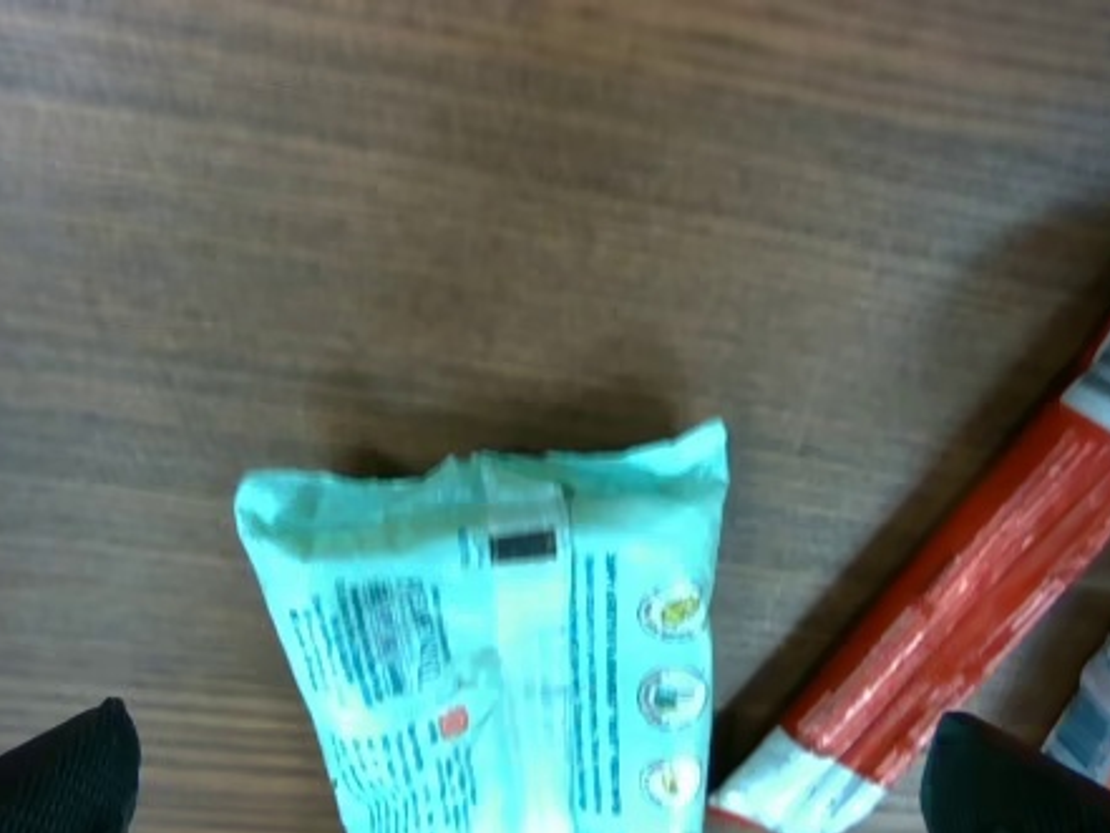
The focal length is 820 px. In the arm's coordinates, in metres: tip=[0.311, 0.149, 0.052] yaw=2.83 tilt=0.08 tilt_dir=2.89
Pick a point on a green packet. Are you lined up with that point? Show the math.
Green packet: pixel (492, 587)
Where the gripper would land: (513, 589)
Gap right in the picture ≈ -0.003 m
Gap up in the picture ≈ 0.001 m
Picture right, in the arm's axes = (cos(yaw), sin(yaw)) = (cos(2.83), sin(2.83)) = (-0.952, 0.307)
Picture up, in the arm's axes = (-sin(yaw), cos(yaw)) = (-0.307, -0.952)
Move = gap right × picture right + gap up × picture up = -0.003 × (-0.952, 0.307) + 0.001 × (-0.307, -0.952) = (0.003, -0.002) m
New position = tip + move = (0.311, 0.149) + (0.003, -0.002) = (0.314, 0.147) m
Distance to move = √(0.003² + (-0.002)²) = 0.004 m
Lined up (within 0.02 m)? 0.004 < 0.02, so yes
